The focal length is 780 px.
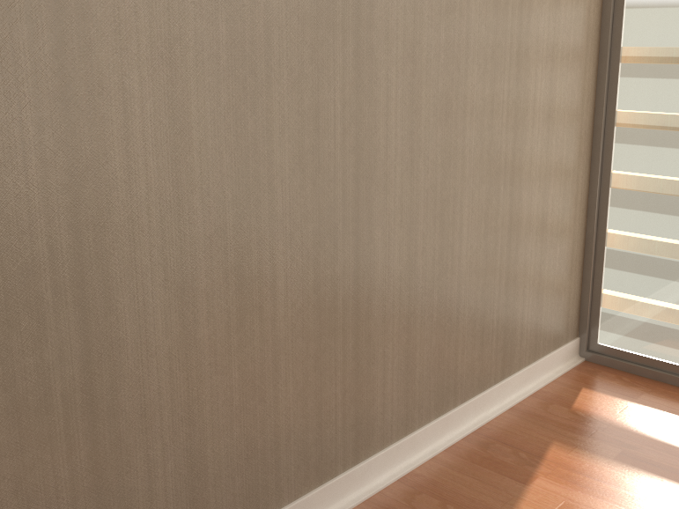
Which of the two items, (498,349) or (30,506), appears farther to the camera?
(498,349)

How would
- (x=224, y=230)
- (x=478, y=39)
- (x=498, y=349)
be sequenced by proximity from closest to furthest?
(x=224, y=230) < (x=478, y=39) < (x=498, y=349)

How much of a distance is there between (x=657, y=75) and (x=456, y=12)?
129 centimetres

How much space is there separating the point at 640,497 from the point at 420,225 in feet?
4.23

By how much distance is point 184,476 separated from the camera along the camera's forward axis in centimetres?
229

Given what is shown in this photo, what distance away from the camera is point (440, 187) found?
296 centimetres

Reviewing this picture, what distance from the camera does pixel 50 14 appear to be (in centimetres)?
176

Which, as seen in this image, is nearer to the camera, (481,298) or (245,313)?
(245,313)

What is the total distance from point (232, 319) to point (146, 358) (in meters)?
0.29

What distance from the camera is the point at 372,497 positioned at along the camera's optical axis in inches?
114

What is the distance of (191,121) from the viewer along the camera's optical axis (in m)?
2.08

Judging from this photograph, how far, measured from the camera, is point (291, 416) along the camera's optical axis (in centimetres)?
257

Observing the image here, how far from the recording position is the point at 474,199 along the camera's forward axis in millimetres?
3142

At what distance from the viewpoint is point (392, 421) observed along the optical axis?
2.99 metres

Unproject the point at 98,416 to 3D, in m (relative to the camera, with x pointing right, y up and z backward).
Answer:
(-0.62, -0.41, -2.04)

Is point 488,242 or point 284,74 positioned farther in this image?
point 488,242

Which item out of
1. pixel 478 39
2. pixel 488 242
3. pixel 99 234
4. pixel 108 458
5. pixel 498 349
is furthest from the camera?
pixel 498 349

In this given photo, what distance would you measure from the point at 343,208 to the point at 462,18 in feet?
2.95

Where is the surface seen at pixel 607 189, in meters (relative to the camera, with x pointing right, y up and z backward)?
(1.34, 0.32, -3.85)

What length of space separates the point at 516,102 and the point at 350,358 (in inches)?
52.3

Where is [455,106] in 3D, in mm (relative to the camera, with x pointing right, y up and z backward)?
(442, 564, -2937)

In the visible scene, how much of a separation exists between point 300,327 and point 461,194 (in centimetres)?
94

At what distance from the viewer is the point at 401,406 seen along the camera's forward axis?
3.02 m
